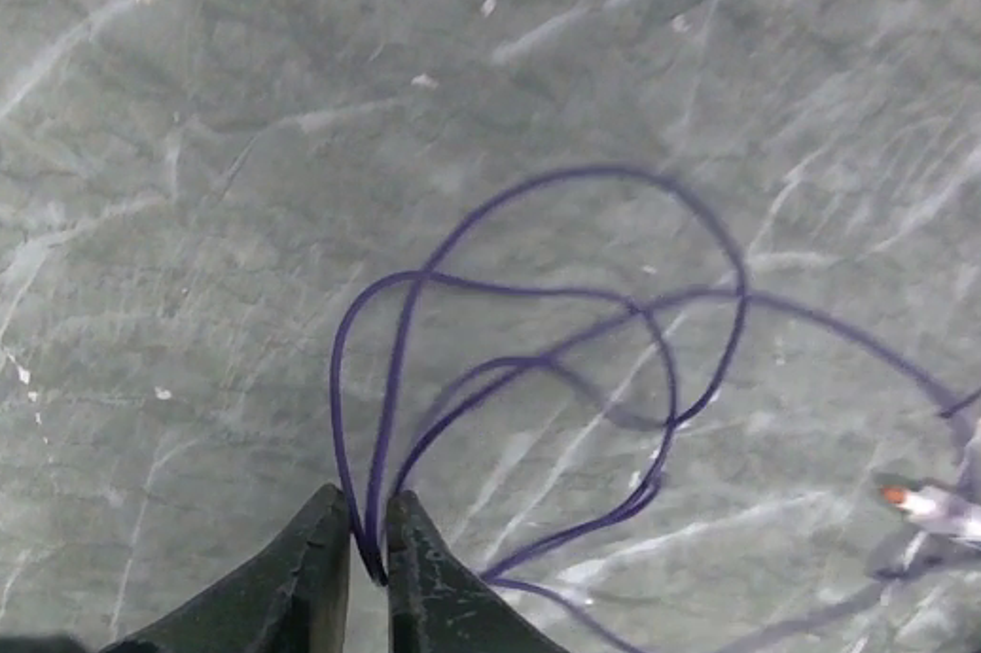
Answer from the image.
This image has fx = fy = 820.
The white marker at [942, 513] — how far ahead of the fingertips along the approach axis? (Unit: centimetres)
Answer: 4.8cm ahead.
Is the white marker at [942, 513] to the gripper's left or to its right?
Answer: I'd say right.
